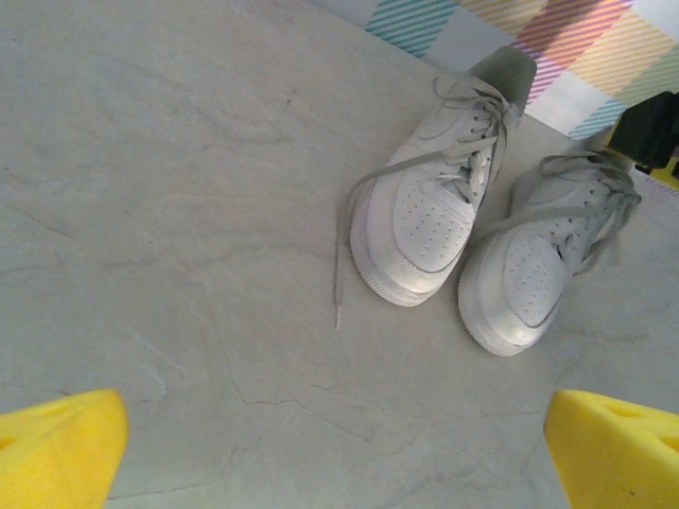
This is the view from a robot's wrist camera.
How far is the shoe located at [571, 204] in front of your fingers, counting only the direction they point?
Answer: Approximately 30.3 cm.
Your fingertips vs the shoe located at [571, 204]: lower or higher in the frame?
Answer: Lower.
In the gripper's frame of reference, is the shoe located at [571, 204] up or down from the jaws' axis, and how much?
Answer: 5.5 cm down.
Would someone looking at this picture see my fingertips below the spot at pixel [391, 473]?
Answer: No.
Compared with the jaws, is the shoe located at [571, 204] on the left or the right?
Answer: Right.
